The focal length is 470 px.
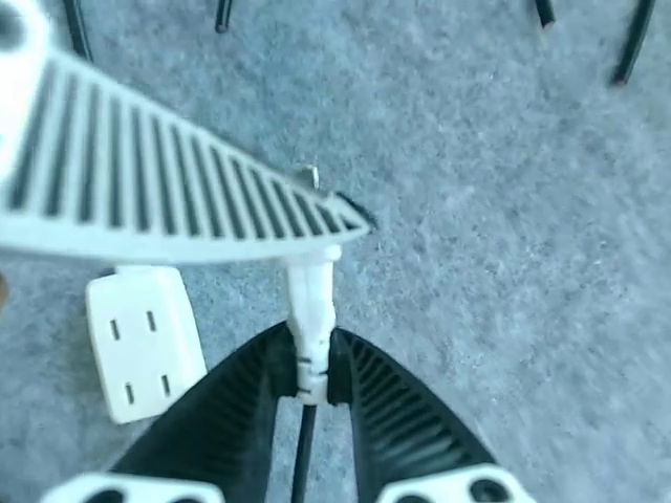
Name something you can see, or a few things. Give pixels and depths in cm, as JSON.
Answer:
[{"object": "grey carpet", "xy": [503, 210], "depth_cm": 18.3}, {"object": "outlet socket", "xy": [142, 340], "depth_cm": 15.4}]

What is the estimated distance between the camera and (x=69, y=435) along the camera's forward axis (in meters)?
0.17

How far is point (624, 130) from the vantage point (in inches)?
7.40

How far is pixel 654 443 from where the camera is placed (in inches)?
7.43

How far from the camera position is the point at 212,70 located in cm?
17.3

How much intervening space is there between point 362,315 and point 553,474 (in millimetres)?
98

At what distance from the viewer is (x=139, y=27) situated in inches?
6.71

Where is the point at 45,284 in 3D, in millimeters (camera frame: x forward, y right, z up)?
(167, -106, -11)

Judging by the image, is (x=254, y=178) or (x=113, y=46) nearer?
(x=254, y=178)

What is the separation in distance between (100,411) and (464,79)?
0.18m

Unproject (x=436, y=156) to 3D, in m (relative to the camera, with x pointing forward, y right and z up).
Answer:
(0.181, 0.035, 0.036)

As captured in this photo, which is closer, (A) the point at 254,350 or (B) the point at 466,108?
(A) the point at 254,350

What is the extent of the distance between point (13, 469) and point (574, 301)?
0.22m

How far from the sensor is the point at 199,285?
0.17 metres

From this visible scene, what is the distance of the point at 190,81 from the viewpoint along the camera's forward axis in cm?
17.2

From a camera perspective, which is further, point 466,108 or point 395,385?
point 466,108

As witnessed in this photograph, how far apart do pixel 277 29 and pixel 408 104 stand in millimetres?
56

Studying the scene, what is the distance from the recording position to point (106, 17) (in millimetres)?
169
